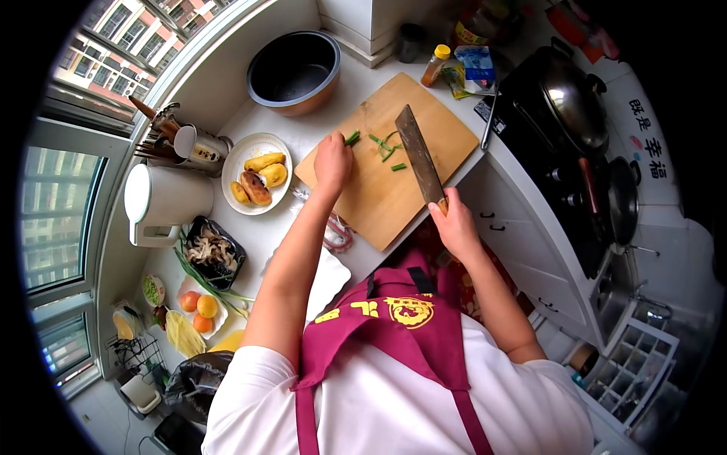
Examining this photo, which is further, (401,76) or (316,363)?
(401,76)

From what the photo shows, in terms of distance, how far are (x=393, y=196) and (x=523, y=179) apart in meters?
0.392

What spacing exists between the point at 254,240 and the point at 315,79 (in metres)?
0.462

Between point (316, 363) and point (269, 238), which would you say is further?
point (269, 238)

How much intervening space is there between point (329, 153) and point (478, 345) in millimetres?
412

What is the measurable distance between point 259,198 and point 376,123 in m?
0.328

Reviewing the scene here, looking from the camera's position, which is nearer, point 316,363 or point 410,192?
point 316,363

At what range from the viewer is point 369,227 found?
52.0 centimetres

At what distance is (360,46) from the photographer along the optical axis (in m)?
0.475

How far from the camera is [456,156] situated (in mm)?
525

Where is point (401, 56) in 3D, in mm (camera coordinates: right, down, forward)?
(65, -460, 512)

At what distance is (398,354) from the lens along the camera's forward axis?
0.228m

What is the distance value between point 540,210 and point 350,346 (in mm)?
655

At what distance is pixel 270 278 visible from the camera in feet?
1.023

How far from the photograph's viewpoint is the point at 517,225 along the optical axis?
2.544ft

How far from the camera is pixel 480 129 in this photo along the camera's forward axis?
53.8 centimetres

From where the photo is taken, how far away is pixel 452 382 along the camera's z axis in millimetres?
189

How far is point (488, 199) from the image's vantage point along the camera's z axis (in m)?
0.834

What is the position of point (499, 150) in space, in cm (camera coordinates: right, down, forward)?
(33.5, -20.6, 55.5)

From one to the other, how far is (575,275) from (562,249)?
140 millimetres

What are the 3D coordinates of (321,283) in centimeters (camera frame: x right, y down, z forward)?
(-13.2, 13.7, 53.2)
